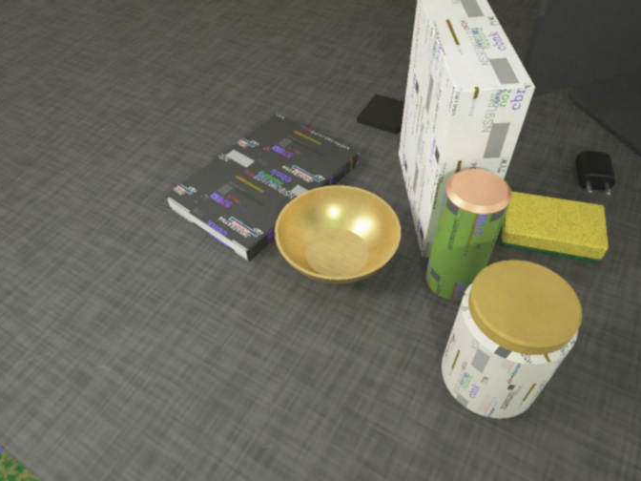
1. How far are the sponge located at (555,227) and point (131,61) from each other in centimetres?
Around 69.6 cm
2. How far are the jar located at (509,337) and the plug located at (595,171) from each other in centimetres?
Around 34.3 cm
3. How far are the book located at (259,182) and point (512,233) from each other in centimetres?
Around 28.8 cm
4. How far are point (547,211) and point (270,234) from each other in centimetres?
Around 30.0 cm
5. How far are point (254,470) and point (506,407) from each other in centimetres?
Around 21.2 cm
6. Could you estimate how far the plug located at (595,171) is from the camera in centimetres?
Around 61.3 cm
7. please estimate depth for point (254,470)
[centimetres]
Around 42.3 cm
